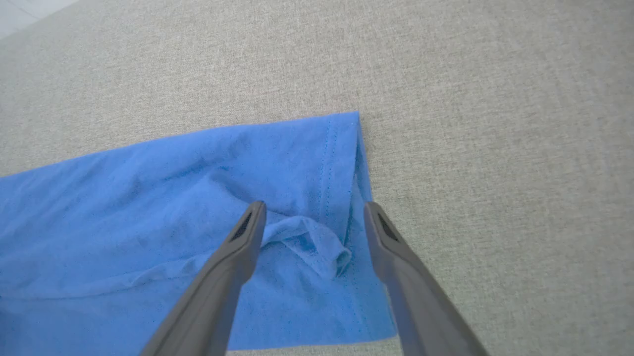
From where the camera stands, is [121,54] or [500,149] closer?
[500,149]

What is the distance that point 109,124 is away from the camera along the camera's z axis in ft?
0.653

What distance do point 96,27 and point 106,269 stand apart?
272 millimetres

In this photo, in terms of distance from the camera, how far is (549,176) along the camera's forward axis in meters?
0.130

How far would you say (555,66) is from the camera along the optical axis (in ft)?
0.468

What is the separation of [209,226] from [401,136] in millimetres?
128

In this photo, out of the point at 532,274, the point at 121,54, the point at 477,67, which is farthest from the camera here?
the point at 121,54

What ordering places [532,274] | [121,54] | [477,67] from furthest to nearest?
[121,54]
[477,67]
[532,274]

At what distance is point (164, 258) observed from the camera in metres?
0.153

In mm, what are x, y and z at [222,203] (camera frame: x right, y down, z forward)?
(-56, 16, 146)

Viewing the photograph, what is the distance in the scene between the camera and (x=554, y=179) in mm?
129

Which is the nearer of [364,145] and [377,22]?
[364,145]

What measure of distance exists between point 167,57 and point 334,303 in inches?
9.26

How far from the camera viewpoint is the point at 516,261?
0.126 meters

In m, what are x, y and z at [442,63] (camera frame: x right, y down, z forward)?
(0.082, -0.073, 0.155)

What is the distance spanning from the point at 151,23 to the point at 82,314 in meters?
0.256

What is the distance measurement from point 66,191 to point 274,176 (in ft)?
0.552

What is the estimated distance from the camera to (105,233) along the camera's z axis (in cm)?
16.4

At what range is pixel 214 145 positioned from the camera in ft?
0.511

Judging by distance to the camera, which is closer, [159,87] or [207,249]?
[207,249]

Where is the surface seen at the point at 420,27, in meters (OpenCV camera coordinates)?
(0.073, -0.103, 0.166)

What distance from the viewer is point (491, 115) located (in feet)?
0.465

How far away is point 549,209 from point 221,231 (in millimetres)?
183
